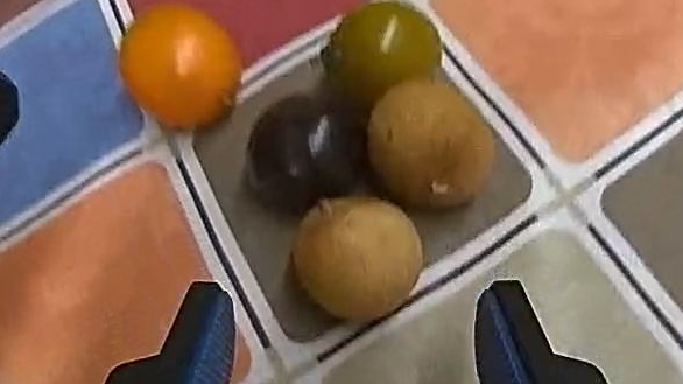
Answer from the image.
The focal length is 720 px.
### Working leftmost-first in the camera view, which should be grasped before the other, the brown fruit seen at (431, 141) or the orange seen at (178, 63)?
The orange.

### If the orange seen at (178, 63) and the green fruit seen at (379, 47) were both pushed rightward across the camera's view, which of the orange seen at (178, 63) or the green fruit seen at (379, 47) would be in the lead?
The green fruit.

